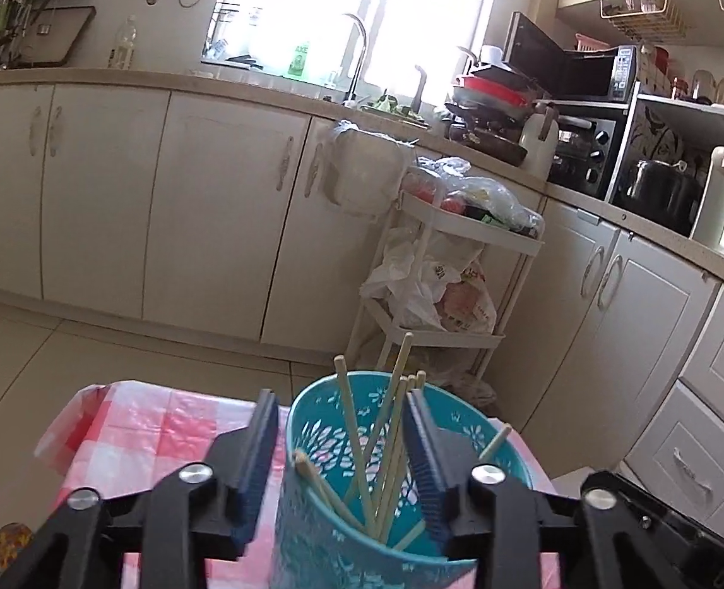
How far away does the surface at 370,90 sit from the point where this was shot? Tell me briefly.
141.8 cm or so.

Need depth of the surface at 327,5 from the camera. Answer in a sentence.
It's about 127.8 cm away.

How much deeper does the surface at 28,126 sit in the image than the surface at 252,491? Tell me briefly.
Around 63.2 cm, I think.

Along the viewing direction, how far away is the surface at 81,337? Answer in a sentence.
Its depth is about 96.5 cm.

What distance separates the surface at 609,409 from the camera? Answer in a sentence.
It's roughly 76.0 cm from the lens.

